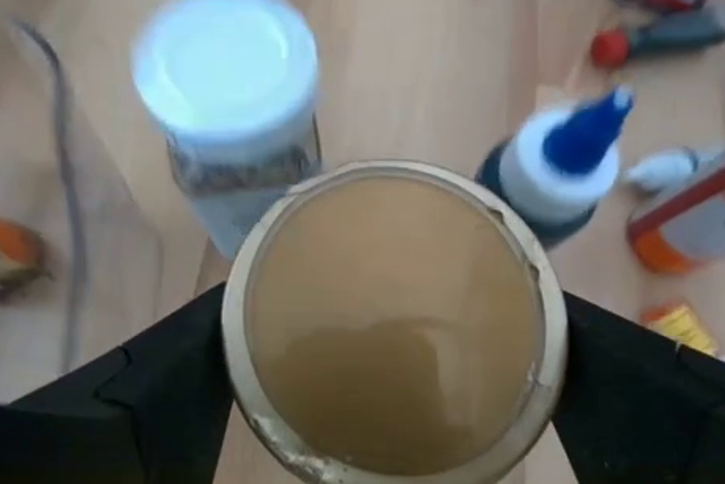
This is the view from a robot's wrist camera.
[request] Would a person facing the camera see the blue-capped bottle at (565,169) to the left of the tan-lidded jar?
[A] yes
[B] no
[reply] A
[request] If the gripper shifted slightly right, as seen from its camera, would its distance to the blue-capped bottle at (565,169) become smaller or larger?
[A] smaller
[B] larger
[reply] A
[request] If the camera may only move in a straight line, which of the tan-lidded jar or the blue-capped bottle at (565,169) is the longer trip to bump?
[A] the blue-capped bottle
[B] the tan-lidded jar
[reply] A
